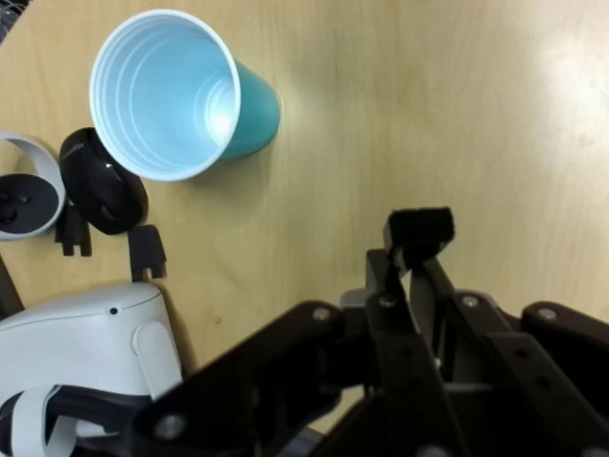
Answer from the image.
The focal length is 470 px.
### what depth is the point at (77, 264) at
Depth: 448 mm.

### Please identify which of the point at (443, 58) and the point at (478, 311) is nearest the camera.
It's the point at (478, 311).

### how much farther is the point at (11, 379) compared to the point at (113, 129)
Around 92 mm deeper.

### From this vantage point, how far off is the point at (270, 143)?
Looks like 385 mm.

